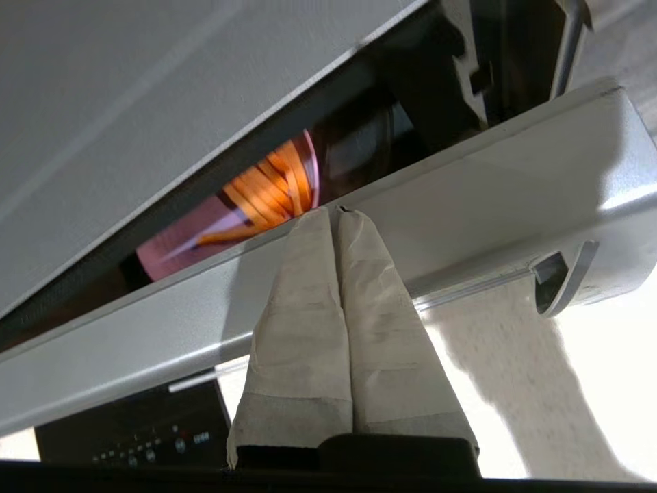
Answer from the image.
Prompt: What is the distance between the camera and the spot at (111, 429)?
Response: 19.5 in.

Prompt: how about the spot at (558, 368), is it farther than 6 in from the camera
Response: Yep.

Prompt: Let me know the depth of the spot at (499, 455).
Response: 14.4 in.

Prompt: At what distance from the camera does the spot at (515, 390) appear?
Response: 14.4 in.

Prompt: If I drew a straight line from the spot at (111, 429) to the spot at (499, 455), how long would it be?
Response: 16.5 in.

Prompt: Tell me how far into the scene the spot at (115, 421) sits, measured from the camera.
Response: 19.4 in.

